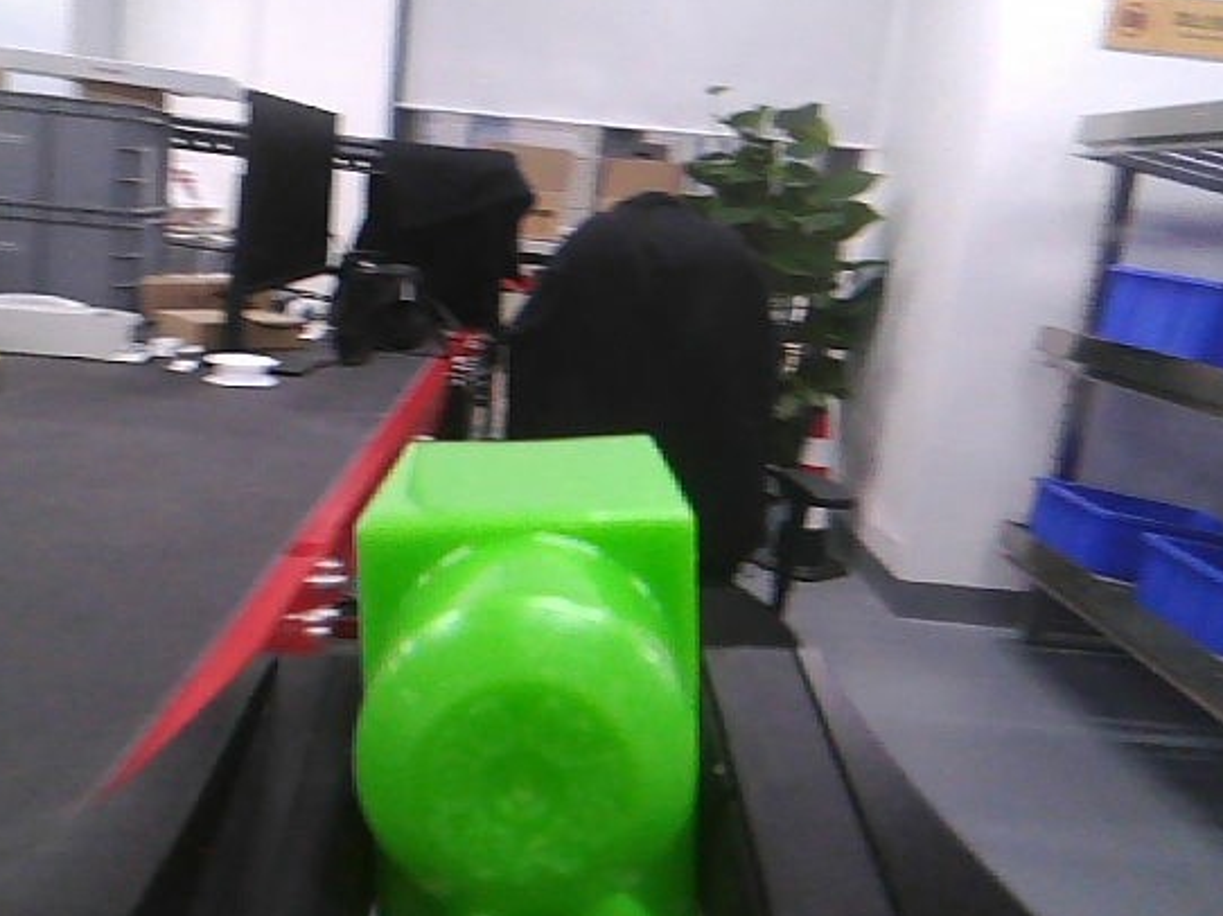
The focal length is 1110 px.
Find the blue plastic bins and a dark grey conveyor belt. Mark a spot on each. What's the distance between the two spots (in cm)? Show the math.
Blue plastic bins: pixel (1172, 323), depth ~ 235.6 cm
Dark grey conveyor belt: pixel (25, 529), depth ~ 106.3 cm
Difference across the image ~ 186.6 cm
Depth difference = 235.6 - 106.3 = 129.3 cm
Straight-line distance = sqrt(difference across the image**2 + depth difference**2) = sqrt(186.6**2 + 129.3**2) = 227.0 cm
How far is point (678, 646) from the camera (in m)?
0.091
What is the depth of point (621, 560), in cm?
9.4
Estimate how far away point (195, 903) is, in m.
0.082
